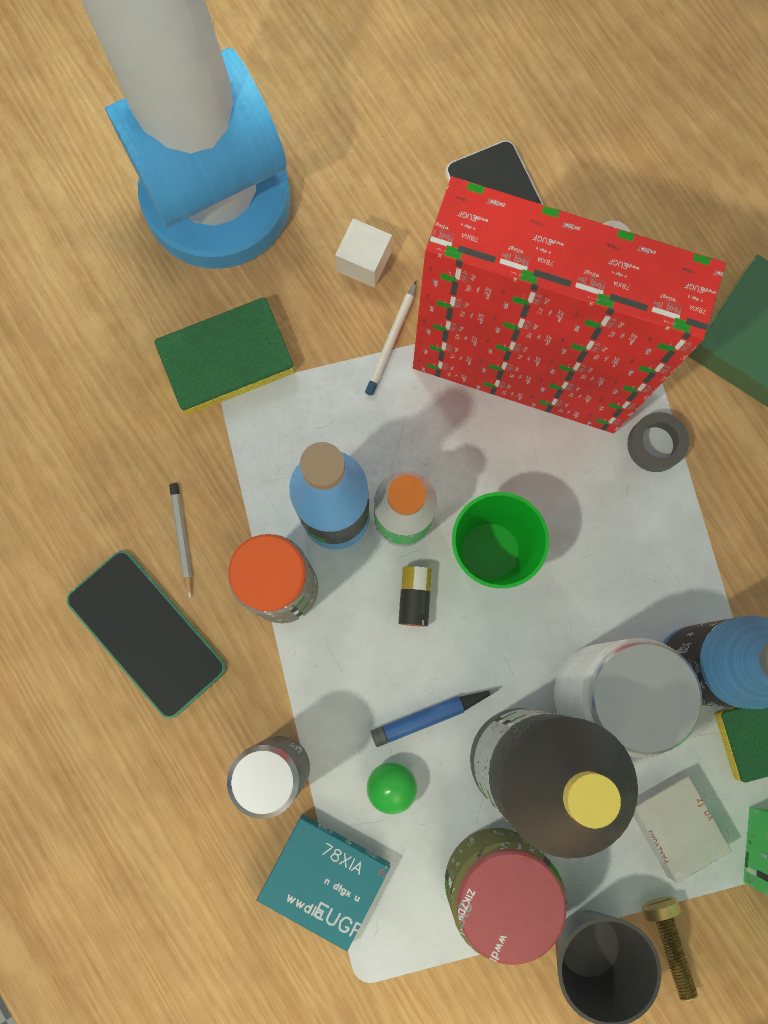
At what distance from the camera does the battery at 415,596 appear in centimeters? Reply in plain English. The depth of the battery at 415,596 is 90.0 cm.
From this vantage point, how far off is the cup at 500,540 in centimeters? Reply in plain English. The camera sees the cup at 500,540 at a depth of 93.0 cm.
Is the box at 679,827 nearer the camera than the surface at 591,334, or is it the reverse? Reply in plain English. In this photo, of the box at 679,827 and the surface at 591,334, the one closer to the camera is the surface at 591,334.
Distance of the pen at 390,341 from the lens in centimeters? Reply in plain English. The range from the camera to the pen at 390,341 is 95.5 cm.
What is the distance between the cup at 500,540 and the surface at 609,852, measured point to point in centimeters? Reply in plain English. The surface at 609,852 lies at a distance from the cup at 500,540 of about 28.1 cm.
